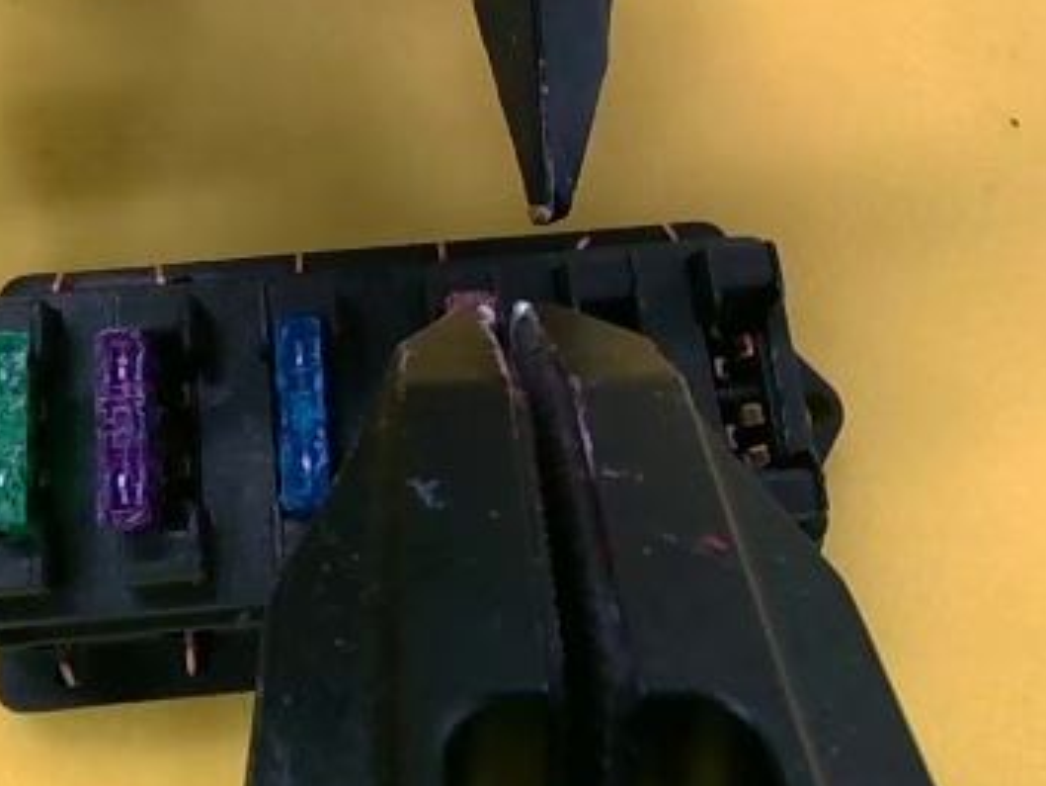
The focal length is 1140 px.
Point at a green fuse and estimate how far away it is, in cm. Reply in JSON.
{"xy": [1, 487], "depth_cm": 11.9}
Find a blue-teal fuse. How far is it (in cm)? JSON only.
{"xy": [297, 336], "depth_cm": 12.8}
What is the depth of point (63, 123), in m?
0.161
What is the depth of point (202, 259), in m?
0.155
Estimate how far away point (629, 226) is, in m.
0.152
